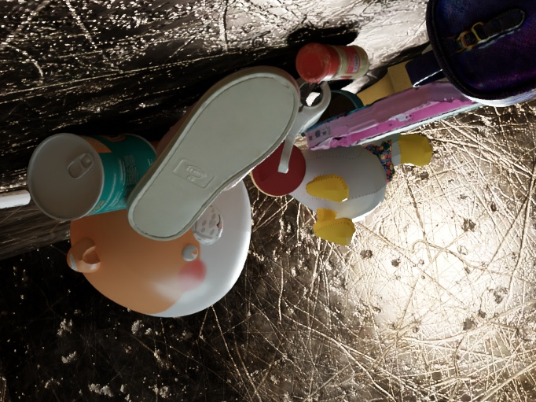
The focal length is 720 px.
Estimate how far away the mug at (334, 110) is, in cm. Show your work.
Edge pixels: (307, 130), (364, 104)
True size ≈ 10.0 cm
Size in the image = √((364 - 307)² + (130 - 104)²) = 63 px
Distance = focal length · true size / size in the image = 720 · 10.0 / 63 = 114.3 cm
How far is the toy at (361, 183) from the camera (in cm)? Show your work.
Edge pixels: (422, 134), (319, 238)
True size ≈ 24.3 cm
Size in the image = √((422 - 319)² + (238 - 134)²) = 146 px
Distance = focal length · true size / size in the image = 720 · 24.3 / 146 = 119.8 cm
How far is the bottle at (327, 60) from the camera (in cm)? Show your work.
Edge pixels: (295, 63), (369, 63)
True size ≈ 8.2 cm
Size in the image = 369 - 295 = 74 px
Distance = focal length · true size / size in the image = 720 · 8.2 / 74 = 79.8 cm
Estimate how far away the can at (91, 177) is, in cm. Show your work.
Edge pixels: (29, 163), (153, 162)
True size ≈ 15.3 cm
Size in the image = √((153 - 29)² + (163 - 162)²) = 124 px
Distance = focal length · true size / size in the image = 720 · 15.3 / 124 = 88.8 cm
